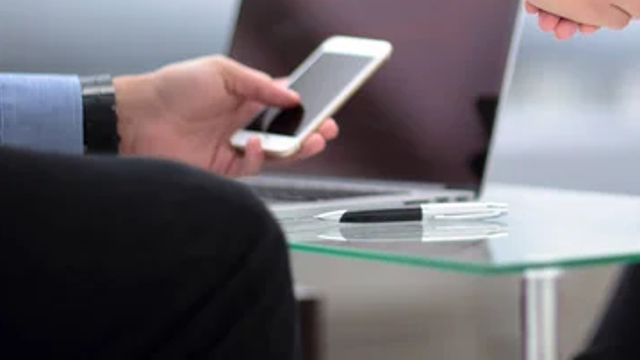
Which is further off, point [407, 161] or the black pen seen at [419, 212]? point [407, 161]
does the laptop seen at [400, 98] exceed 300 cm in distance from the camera no
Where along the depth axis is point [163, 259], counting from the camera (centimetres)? 104.7 cm
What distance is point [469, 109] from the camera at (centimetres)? 161.9 cm
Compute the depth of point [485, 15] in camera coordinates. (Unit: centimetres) 164.5 cm
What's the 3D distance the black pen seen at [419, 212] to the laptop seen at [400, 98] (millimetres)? 350 mm
